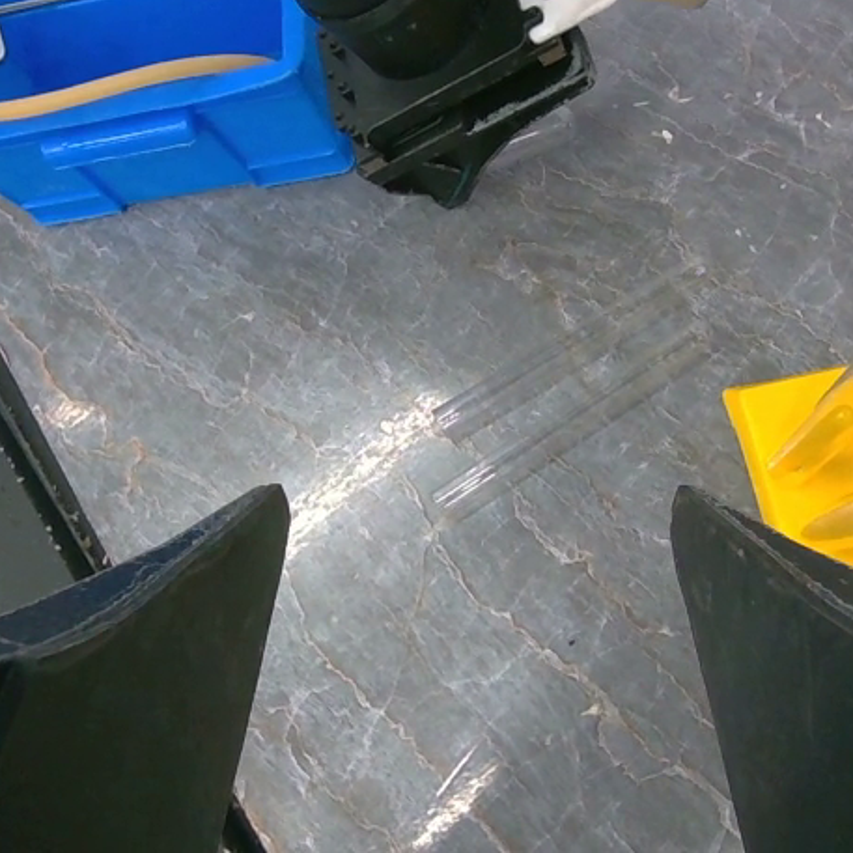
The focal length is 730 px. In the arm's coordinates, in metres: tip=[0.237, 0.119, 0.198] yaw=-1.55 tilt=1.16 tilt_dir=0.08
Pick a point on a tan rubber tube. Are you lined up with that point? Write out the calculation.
Tan rubber tube: at (81, 88)
Where the gripper would land if lowered vertically: (536, 572)
Offset right in the picture ≈ -0.179 m
Offset up in the picture ≈ 0.193 m
Picture right, in the arm's axes = (cos(yaw), sin(yaw)) = (cos(-1.55), sin(-1.55)) = (0.021, -1.000)
Picture up, in the arm's axes = (-sin(yaw), cos(yaw)) = (1.000, 0.021)
Move = offset right × picture right + offset up × picture up = -0.179 × (0.021, -1.000) + 0.193 × (1.000, 0.021) = (0.189, 0.183) m
New position = tip + move = (0.237, 0.119) + (0.189, 0.183) = (0.426, 0.302) m
Distance to move = √(0.189² + 0.183²) = 0.263 m
Lined up (within 0.02 m)? 0.263 ≥ 0.02, so no
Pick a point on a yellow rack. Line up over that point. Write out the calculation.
Yellow rack: at (764, 413)
Where the gripper would land if lowered vertically: (536, 572)
Offset right in the picture ≈ 0.101 m
Offset up in the picture ≈ 0.064 m
Picture right, in the arm's axes = (cos(yaw), sin(yaw)) = (cos(-1.55), sin(-1.55)) = (0.021, -1.000)
Picture up, in the arm's axes = (-sin(yaw), cos(yaw)) = (1.000, 0.021)
Move = offset right × picture right + offset up × picture up = 0.101 × (0.021, -1.000) + 0.064 × (1.000, 0.021) = (0.066, -0.100) m
New position = tip + move = (0.237, 0.119) + (0.066, -0.100) = (0.303, 0.019) m
Distance to move = √(0.066² + (-0.100)²) = 0.120 m
Already lined up (within 0.02 m)? 0.120 ≥ 0.02, so no
